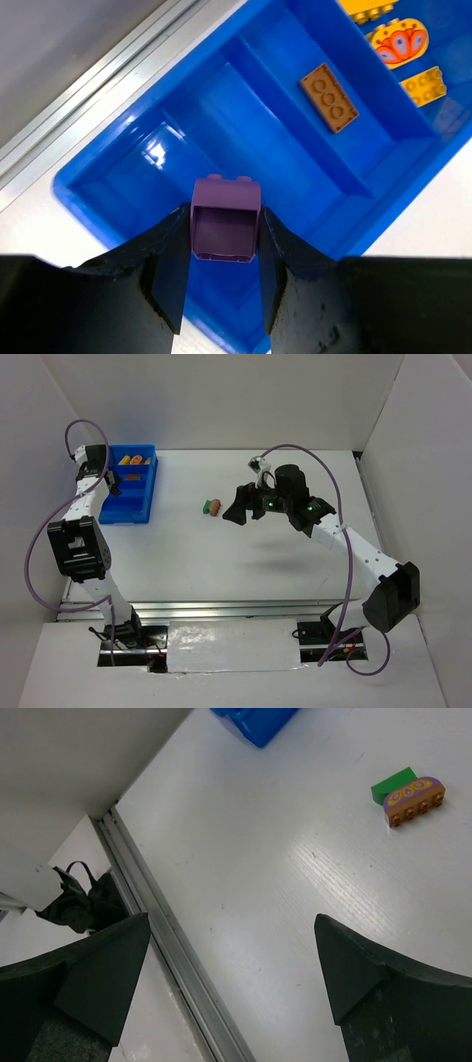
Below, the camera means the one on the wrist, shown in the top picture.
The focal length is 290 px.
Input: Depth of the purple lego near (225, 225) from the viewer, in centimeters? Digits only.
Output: 13.9
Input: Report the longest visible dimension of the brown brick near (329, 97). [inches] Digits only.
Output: 2.5
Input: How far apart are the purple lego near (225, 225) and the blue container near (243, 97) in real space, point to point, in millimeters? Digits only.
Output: 178
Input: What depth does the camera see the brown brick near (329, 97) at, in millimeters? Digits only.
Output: 291
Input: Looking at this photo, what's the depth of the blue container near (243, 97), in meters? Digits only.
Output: 0.284
